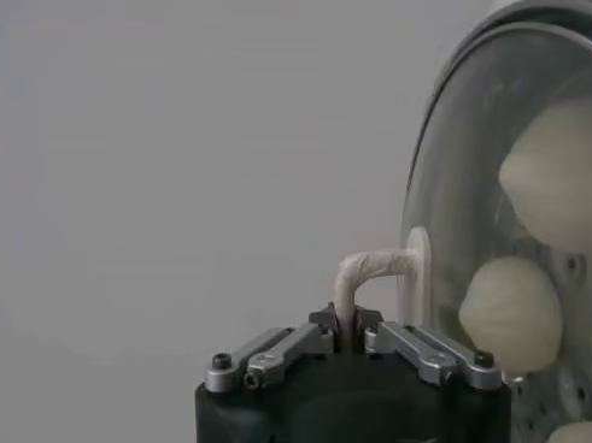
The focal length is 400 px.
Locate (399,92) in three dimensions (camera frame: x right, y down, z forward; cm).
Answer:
(13.8, -17.2, 51.9)

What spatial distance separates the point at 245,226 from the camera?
19.78 inches

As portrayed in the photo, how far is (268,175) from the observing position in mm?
509

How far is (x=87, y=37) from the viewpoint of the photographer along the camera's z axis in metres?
0.520

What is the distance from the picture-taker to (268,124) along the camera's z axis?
0.516 meters

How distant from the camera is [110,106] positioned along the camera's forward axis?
0.512 m

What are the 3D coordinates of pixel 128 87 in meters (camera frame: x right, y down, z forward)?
(-0.213, -0.171, 0.517)

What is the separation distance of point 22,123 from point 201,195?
0.772 feet

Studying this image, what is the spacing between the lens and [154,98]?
1.696ft

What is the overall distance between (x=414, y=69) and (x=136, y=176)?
1.264 feet

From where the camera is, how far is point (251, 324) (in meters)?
0.490

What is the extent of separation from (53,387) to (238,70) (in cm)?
44.5

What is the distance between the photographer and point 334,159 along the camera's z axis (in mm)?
511

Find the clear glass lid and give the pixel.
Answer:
[463,181]
